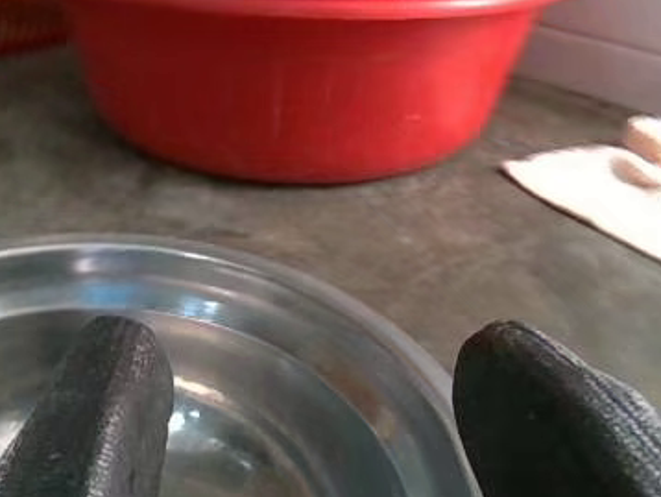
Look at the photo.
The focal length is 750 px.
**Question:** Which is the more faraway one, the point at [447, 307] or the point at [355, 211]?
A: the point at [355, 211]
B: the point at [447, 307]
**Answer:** A: the point at [355, 211]

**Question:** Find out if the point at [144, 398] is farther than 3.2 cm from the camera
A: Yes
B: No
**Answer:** A: Yes

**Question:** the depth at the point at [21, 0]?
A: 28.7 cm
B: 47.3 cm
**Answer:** B: 47.3 cm

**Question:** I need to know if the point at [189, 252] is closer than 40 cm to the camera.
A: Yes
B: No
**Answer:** A: Yes

